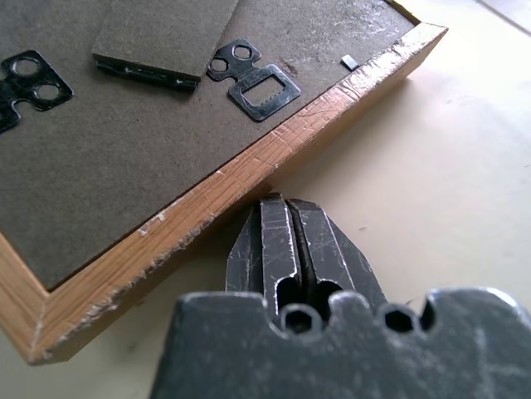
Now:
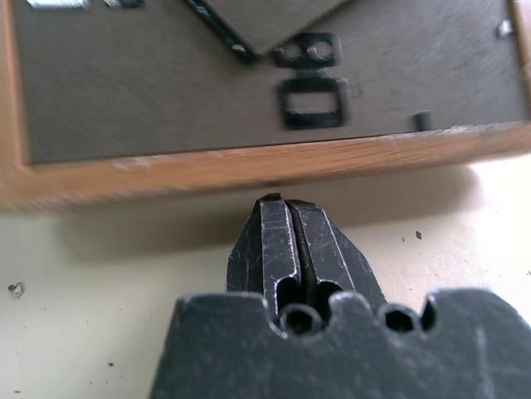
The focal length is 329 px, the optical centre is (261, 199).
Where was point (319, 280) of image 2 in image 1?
on the gripper
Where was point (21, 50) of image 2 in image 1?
out of view
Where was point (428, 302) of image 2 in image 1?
on the gripper
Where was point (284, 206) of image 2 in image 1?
on the gripper
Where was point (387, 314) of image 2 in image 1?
on the gripper
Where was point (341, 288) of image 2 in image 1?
on the gripper
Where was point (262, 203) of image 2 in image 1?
on the gripper
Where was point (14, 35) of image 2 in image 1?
out of view
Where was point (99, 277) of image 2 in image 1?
out of view
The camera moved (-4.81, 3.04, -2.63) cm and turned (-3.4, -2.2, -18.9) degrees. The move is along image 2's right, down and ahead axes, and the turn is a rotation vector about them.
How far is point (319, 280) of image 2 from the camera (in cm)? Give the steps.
Match in image 1: it moves with the camera, so can't triangulate
Depth ≈ 6.3 cm
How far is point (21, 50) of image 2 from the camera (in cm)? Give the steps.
Match in image 1: out of view, so can't triangulate
Depth ≈ 9.2 cm
